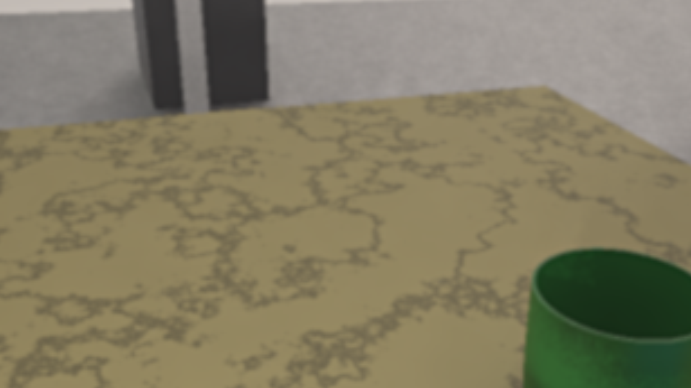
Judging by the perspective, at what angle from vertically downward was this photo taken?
66 deg.
